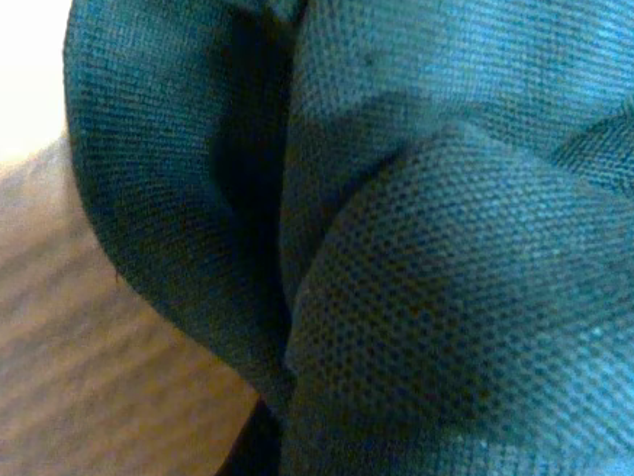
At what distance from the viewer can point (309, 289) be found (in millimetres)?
61

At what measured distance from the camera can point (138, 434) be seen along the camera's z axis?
0.096 meters

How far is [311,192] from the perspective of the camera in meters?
0.065

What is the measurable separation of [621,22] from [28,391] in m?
0.125

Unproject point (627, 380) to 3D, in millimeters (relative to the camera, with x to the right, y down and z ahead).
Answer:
(33, 15, 49)

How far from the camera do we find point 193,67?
8.4cm

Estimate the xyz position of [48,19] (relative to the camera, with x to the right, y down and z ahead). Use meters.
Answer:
(-0.049, -0.040, 0.086)

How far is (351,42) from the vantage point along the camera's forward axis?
0.062m

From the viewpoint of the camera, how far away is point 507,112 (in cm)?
7.7

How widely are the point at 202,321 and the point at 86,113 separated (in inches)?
1.64

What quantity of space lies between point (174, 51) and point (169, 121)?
0.012 metres

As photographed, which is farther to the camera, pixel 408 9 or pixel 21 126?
pixel 21 126

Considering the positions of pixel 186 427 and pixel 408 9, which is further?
pixel 186 427

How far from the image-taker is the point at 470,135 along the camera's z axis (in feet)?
0.199

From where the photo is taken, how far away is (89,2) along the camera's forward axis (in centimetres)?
8.3

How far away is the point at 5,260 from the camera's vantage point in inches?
3.47

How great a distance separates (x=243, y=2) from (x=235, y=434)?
0.277 feet

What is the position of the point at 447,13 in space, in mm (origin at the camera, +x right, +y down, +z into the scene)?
(18, -31, 65)

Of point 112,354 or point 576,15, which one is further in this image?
point 112,354
